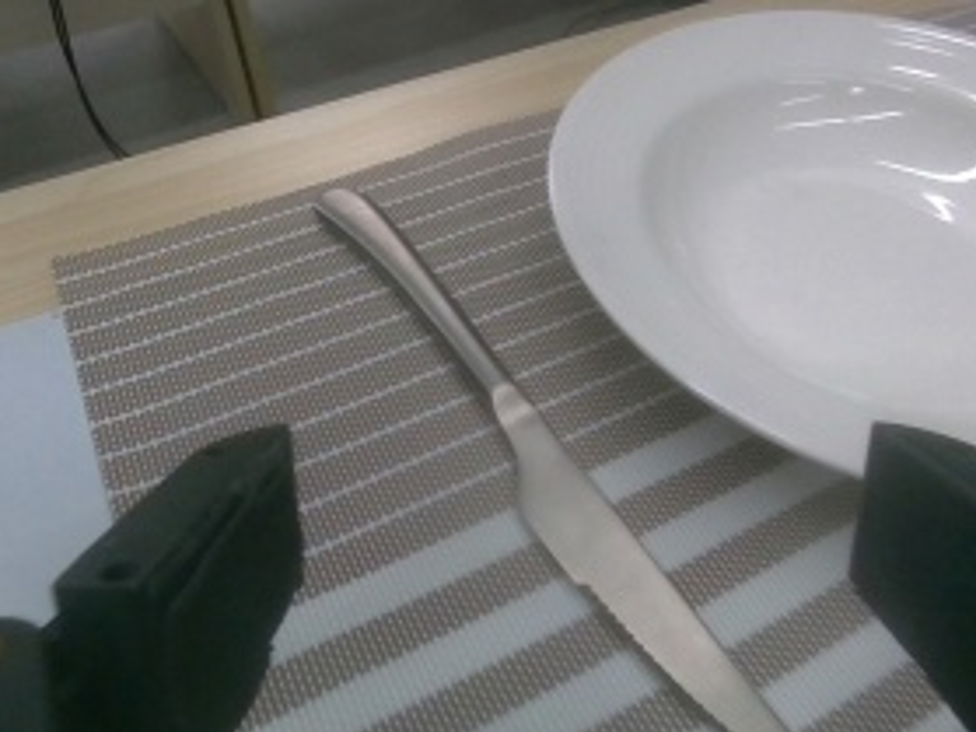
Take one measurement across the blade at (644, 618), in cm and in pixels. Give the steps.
True span ≈ 1.6 cm
Edges: (627, 633), (677, 594)
Span in pixels = √((677 − 627)² + (633 − 594)²) = 63 px
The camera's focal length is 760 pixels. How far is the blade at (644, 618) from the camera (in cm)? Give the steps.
Distance from the camera = focal length × true span ÷ span in pixels = 760 × 1.6 ÷ 63 = 19.3 cm
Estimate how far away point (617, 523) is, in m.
0.193
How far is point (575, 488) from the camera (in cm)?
19.8
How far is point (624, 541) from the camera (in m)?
0.189
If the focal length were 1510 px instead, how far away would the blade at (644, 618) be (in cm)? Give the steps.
Distance from the camera = focal length × true span ÷ span in pixels = 1510 × 1.6 ÷ 63 = 38.3 cm
